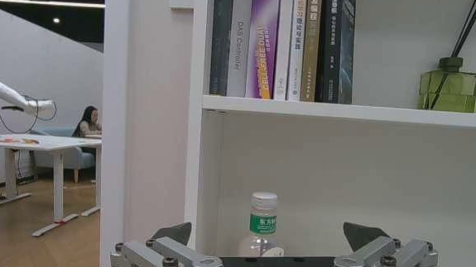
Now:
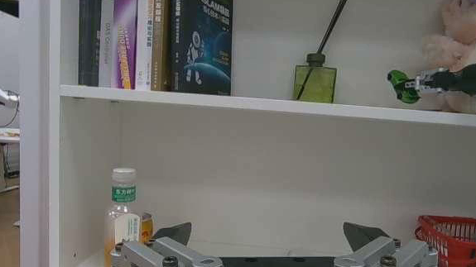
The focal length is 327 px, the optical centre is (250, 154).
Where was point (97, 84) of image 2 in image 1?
[226, 93]
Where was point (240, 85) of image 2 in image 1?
[358, 94]
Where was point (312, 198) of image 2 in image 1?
[436, 219]
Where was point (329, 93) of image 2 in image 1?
[467, 102]
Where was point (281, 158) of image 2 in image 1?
[403, 174]
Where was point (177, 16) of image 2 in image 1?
[333, 13]
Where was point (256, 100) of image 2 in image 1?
[442, 113]
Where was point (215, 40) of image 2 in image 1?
[346, 42]
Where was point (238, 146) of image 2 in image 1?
[355, 161]
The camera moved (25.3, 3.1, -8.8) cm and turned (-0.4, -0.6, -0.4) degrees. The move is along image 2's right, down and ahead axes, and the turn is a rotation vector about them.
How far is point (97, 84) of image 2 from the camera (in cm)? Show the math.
Match in image 1: (226, 93)
Lens distortion: small
Corrected for the turn = (226, 93) rotated by (0.4, 0.6, 0.4) degrees = (230, 91)
Parallax in x = 230 − 97 = 133 px
Pixels from centre = 230 − 250 = -20 px
Depth = (focal length × move right − pixels from centre × move ahead) ÷ parallax = (327 × 25.3 − (-20) × (-8.8)) ÷ 133 = (8273.1 − 176) ÷ 133 = 8097.1 ÷ 133 = 60.9 cm
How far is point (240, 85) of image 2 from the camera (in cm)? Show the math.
Match in image 1: (358, 94)
Lens distortion: small
Corrected for the turn = (358, 94) rotated by (0.4, 0.6, 0.4) degrees = (362, 92)
Parallax in x = 362 − 240 = 122 px
Pixels from centre = 362 − 250 = 112 px
Depth = (focal length × move right − pixels from centre × move ahead) ÷ parallax = (327 × 25.3 − 112 × (-8.8)) ÷ 122 = (8273.1 − (-985.6)) ÷ 122 = 9258.7 ÷ 122 = 75.9 cm
